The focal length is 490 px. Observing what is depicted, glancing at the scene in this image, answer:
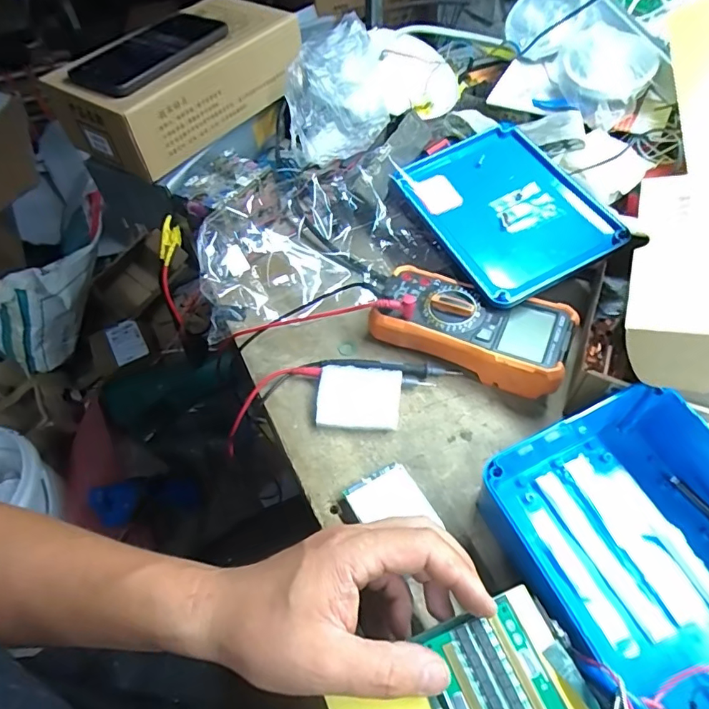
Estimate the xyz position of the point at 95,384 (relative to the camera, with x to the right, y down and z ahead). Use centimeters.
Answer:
(-67.8, 7.9, 129.1)

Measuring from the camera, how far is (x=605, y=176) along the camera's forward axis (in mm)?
548

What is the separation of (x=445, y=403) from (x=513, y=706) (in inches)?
9.10

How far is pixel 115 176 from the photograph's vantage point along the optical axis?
21.74 inches

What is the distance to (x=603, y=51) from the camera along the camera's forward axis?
555 mm

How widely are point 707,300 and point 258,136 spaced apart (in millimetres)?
528

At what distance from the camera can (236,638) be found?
0.258 metres

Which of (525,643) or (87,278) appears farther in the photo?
(87,278)

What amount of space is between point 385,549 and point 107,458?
3.610 feet

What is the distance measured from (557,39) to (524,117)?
0.404ft

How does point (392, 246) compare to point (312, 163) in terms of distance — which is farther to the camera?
point (312, 163)

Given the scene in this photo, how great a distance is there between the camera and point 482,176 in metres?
0.515

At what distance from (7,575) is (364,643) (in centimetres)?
22.0

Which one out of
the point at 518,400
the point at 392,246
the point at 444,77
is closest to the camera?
the point at 518,400

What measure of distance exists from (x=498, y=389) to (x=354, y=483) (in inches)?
6.06

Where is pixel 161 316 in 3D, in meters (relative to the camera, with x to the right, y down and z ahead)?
(-0.525, -0.104, 1.342)

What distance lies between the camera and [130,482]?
1092mm

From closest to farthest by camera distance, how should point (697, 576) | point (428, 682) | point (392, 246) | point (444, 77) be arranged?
point (428, 682) → point (697, 576) → point (392, 246) → point (444, 77)

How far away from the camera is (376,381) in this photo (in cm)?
43.7

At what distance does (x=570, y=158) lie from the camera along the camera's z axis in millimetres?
570

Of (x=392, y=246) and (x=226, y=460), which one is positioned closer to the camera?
(x=392, y=246)

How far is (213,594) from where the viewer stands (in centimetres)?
27.7

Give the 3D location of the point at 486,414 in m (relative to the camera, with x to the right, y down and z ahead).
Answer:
(0.116, 0.053, 0.433)
